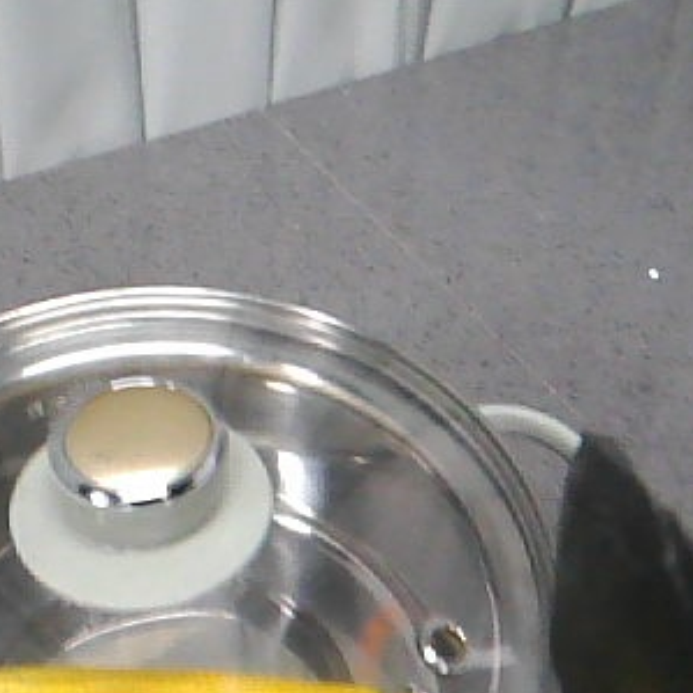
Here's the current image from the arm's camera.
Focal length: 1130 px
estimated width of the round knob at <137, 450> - 4 centimetres
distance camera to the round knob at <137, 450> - 29 centimetres
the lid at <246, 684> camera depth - 35 centimetres
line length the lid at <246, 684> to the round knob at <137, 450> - 10 centimetres
